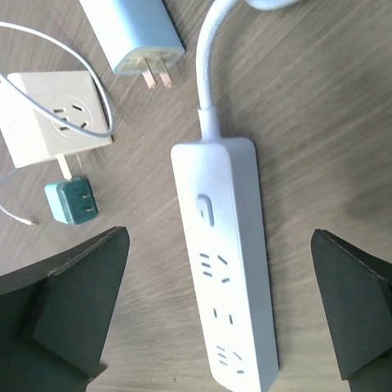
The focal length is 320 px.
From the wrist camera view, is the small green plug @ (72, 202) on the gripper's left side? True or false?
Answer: true
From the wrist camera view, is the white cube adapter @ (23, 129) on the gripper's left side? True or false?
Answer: true
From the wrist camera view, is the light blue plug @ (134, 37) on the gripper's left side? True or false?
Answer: true
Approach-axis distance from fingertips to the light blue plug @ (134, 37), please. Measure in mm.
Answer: about 79 mm
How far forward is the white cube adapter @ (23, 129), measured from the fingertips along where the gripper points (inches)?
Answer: about 3.7 in
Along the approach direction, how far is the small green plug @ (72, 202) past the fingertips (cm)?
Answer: about 10.2 cm
